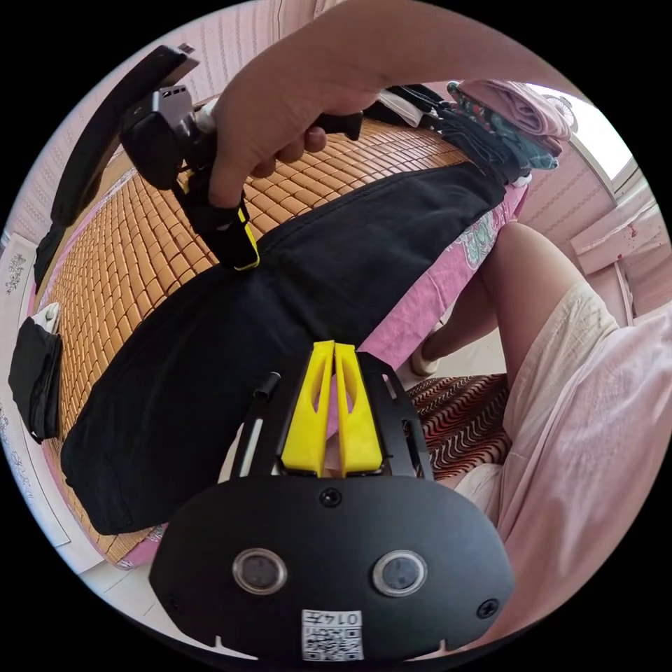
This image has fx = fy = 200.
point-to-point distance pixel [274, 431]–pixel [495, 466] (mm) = 288
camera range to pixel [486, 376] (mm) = 423
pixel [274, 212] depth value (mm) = 247
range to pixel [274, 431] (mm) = 68
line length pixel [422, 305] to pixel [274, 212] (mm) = 253
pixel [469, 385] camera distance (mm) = 448
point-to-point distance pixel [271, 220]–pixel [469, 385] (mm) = 569
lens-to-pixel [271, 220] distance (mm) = 244
